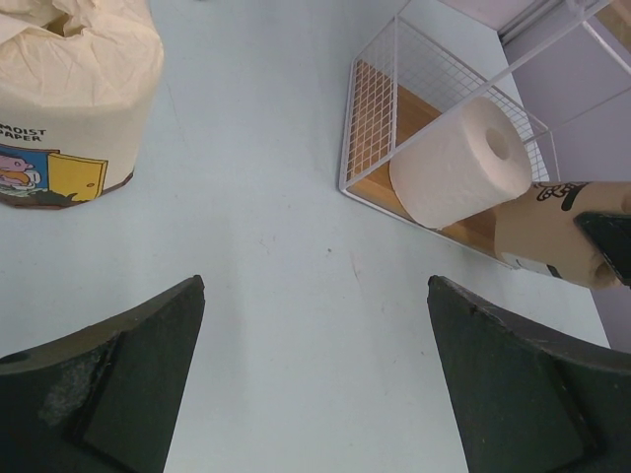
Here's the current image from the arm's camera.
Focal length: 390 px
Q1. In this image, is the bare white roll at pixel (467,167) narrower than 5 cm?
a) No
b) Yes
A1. a)

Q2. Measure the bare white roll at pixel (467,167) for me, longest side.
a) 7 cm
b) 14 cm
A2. b)

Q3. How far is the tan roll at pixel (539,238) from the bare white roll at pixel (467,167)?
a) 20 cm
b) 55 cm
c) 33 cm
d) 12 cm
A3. d)

